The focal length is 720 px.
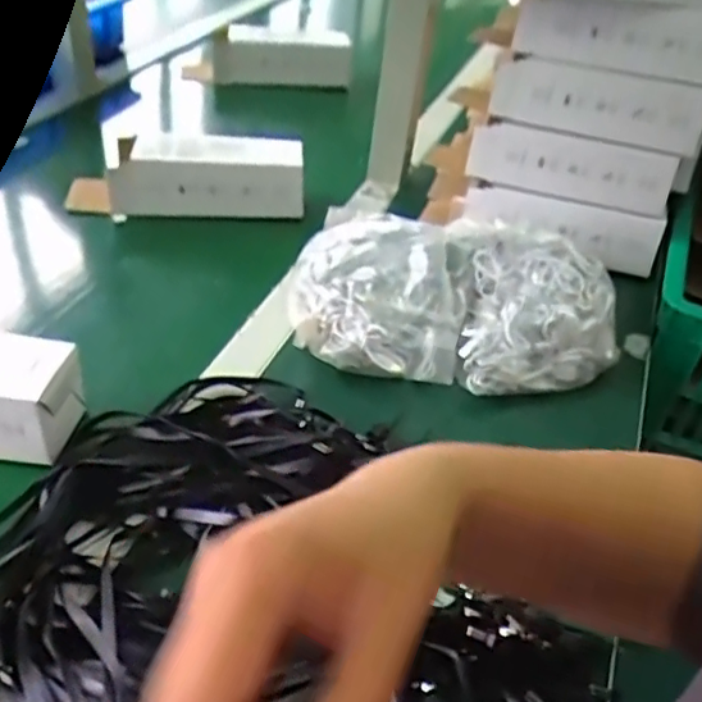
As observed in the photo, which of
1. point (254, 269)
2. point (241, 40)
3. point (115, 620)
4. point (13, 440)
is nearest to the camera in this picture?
point (115, 620)

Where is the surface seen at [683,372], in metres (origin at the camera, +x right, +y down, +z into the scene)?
(0.305, 0.019, 0.657)

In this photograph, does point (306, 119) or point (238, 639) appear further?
point (306, 119)

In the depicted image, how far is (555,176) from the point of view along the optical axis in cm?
72.0

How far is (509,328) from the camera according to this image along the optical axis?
0.591m

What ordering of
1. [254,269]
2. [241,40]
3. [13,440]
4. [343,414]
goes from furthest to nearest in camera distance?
[241,40], [254,269], [343,414], [13,440]

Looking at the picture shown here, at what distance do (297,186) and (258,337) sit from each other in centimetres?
21.1

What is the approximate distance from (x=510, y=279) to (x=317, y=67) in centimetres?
56.7

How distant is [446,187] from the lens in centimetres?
82.4

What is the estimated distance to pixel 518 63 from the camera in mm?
690

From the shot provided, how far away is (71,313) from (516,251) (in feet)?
1.296

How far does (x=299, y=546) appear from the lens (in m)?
0.216

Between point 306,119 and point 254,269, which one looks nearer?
point 254,269

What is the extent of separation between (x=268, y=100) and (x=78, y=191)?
1.332 feet

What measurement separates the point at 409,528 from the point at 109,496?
284 millimetres

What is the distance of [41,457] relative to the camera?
48.9cm

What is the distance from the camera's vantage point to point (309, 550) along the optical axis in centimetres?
21.6

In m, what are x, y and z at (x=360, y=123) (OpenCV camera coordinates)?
(0.014, -0.321, 1.009)

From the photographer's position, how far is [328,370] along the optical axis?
58.0 centimetres

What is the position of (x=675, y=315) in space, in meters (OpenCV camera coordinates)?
(0.281, -0.031, 0.620)

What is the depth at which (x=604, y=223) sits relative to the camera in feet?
2.330

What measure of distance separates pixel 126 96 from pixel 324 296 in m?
0.708

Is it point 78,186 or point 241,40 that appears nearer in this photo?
point 78,186
